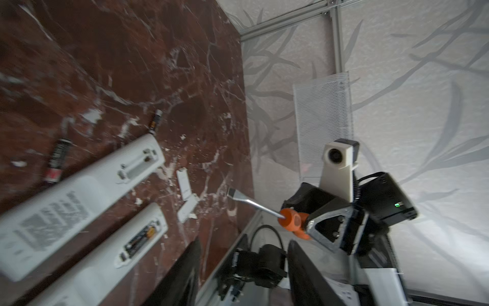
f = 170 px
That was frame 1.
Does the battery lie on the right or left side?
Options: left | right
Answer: left
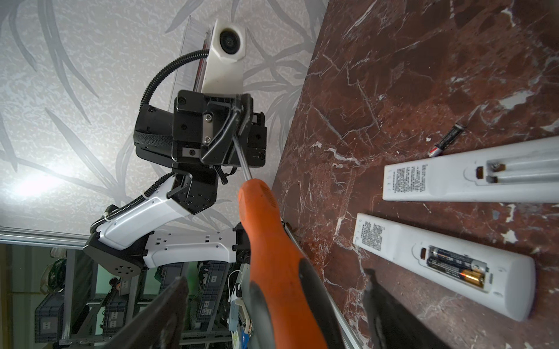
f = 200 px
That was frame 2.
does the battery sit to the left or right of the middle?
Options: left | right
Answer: right
